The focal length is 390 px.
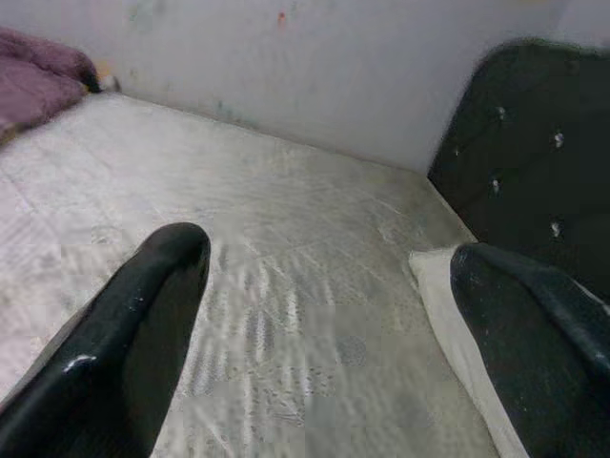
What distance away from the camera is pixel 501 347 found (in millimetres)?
81

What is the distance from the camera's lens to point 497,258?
0.085 metres

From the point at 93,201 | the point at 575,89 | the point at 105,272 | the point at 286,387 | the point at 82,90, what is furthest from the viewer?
the point at 82,90

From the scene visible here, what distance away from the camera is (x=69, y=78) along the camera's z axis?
1.166 m

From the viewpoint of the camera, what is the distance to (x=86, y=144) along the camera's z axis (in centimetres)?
94.7

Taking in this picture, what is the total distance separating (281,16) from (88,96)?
67.0 cm

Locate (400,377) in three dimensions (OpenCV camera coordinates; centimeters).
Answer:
(14.6, 23.6, 60.8)

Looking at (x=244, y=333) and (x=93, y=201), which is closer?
(x=244, y=333)

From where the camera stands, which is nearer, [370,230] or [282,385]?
[282,385]

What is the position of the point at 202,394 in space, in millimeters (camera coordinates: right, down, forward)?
(-132, 209, 484)

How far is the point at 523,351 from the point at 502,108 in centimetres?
127.0

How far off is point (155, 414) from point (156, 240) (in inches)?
1.43

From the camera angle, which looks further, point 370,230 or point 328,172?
point 328,172

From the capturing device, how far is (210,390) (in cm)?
49.1

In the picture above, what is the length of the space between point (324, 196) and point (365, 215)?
129mm

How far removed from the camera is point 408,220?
1.131 m

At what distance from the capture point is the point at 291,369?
555mm

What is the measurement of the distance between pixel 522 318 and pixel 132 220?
2.529ft

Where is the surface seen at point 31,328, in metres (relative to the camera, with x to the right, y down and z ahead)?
(-0.353, 0.129, 0.492)

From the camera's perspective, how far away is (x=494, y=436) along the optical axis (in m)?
0.535

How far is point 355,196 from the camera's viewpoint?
3.847 feet

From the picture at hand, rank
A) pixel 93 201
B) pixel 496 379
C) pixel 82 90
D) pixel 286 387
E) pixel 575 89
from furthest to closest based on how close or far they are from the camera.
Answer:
1. pixel 82 90
2. pixel 575 89
3. pixel 93 201
4. pixel 286 387
5. pixel 496 379

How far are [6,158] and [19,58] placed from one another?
57.2 centimetres
